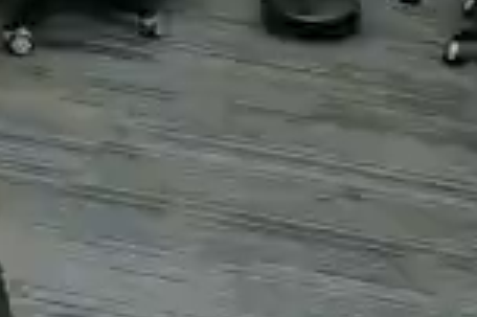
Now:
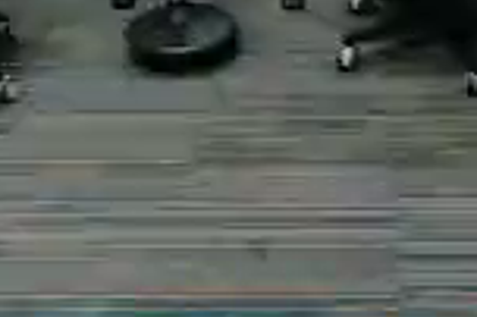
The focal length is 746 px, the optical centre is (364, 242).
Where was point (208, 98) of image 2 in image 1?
[327, 65]
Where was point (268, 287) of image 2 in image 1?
[360, 227]
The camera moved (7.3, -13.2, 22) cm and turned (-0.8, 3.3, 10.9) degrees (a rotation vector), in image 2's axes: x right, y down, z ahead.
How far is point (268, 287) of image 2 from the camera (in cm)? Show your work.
Same point in image 1: (360, 227)
Lens distortion: small
With the camera's turn undone = (360, 227) rotated by (0.8, -3.3, -10.9) degrees = (313, 222)
Disparity in y = 222 - 287 = -65 px
Pixels from centre = 222 - 242 = -20 px
Depth = (focal length * move down - pixels from centre * move ahead) / disparity = (746 * (-13.2) - (-20) * 22) / (-65) = (-9847.2 - (-440)) / (-65) = -9407.2 / (-65) = 144.7 cm
